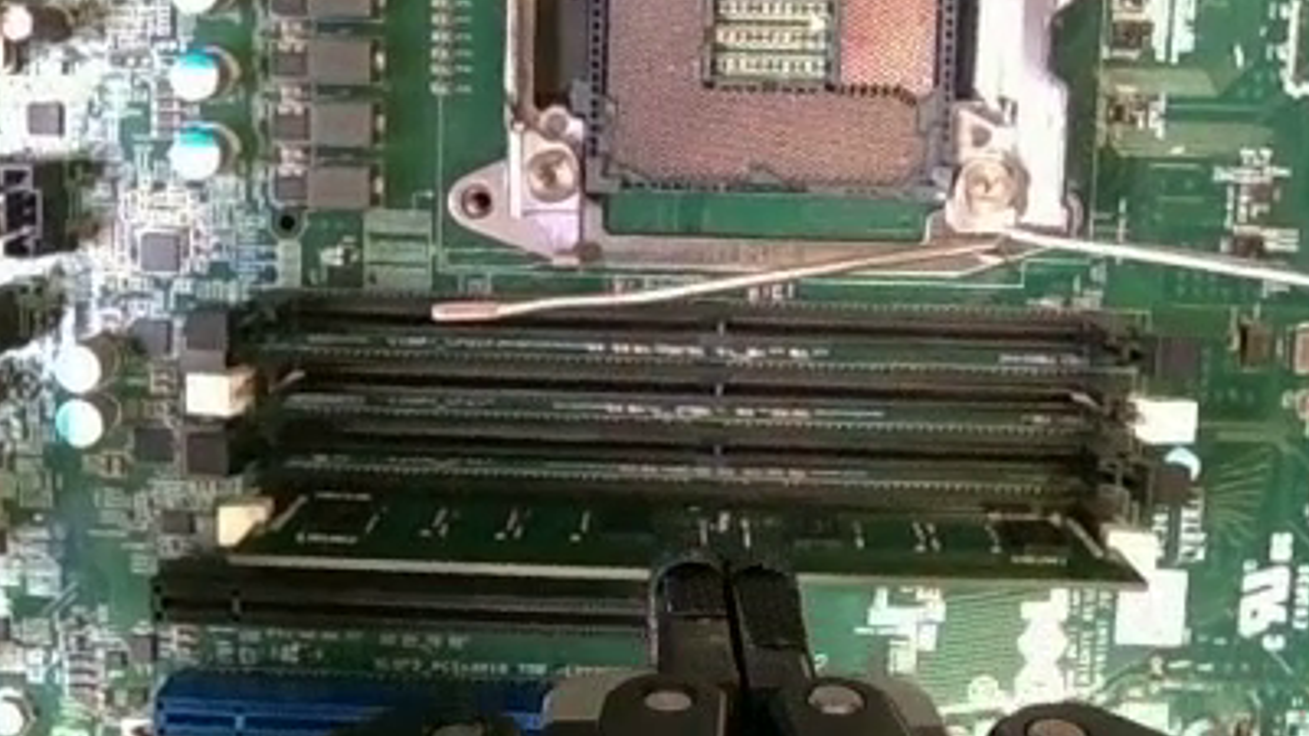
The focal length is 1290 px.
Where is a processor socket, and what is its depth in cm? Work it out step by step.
Location: (773, 24)
Edge pixels: (592, 30), (946, 36)
Size in pixels = √((946 − 592)² + (36 − 30)²) = 354 px
Physical size ≈ 5.6 cm
Depth = focal length × physical size / size in pixels = 1290 × 5.6 / 354 = 20.4 cm
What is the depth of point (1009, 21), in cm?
20.1
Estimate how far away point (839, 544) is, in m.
0.198
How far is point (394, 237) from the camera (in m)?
0.214
